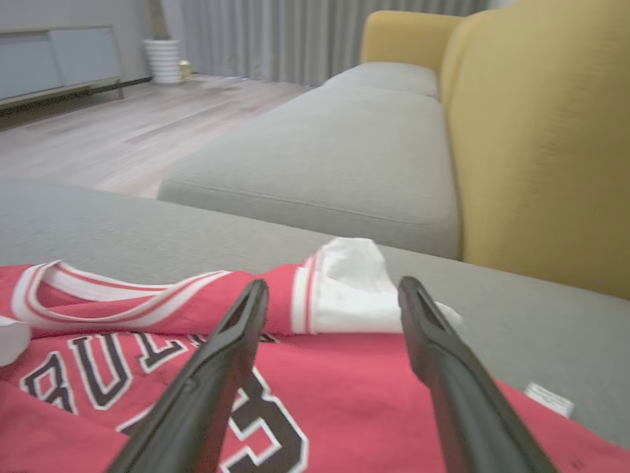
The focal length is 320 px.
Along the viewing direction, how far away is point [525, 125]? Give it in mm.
397 millimetres
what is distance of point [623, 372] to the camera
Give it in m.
0.227 metres
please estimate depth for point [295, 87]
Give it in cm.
344.8 centimetres
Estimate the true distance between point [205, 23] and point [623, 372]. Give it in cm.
429.3 centimetres
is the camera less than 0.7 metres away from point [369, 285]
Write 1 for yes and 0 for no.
1
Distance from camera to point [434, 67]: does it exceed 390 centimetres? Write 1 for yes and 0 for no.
0
